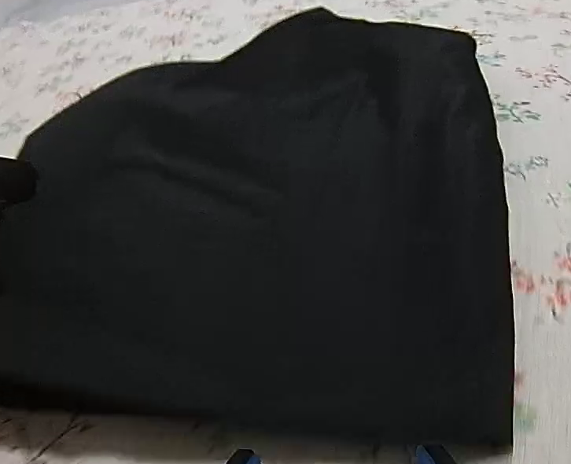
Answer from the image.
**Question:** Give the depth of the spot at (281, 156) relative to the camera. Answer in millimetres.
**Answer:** 256 millimetres or so.

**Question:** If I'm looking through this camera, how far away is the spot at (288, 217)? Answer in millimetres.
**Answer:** That's 220 millimetres.

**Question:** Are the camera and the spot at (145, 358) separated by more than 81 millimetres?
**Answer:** yep

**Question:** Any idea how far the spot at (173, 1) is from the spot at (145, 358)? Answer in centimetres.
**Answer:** roughly 56.5 centimetres

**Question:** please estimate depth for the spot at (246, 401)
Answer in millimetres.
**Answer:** Looks like 159 millimetres.

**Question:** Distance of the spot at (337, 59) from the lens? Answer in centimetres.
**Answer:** Somewhere near 33.0 centimetres.

